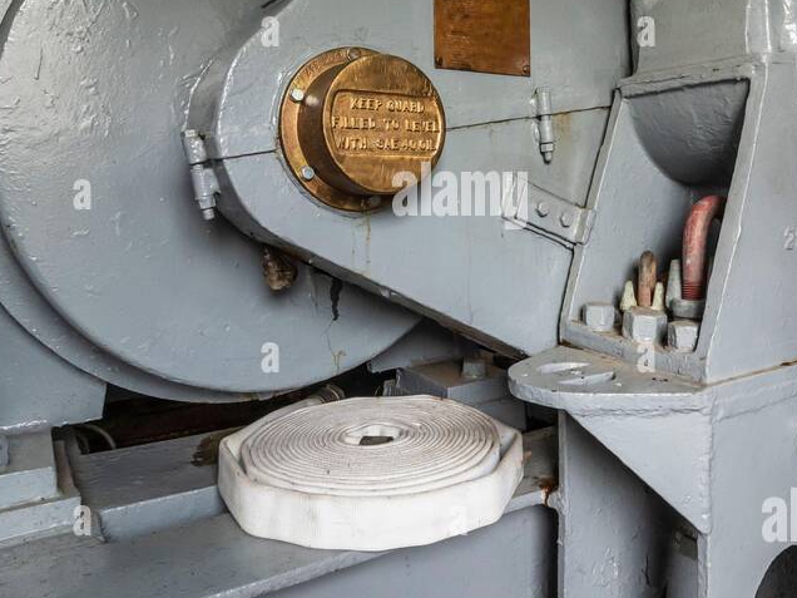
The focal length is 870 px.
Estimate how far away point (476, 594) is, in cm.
117.8
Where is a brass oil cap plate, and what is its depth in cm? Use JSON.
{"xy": [359, 125], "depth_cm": 98.0}
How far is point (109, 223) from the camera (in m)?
1.063
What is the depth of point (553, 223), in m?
1.151
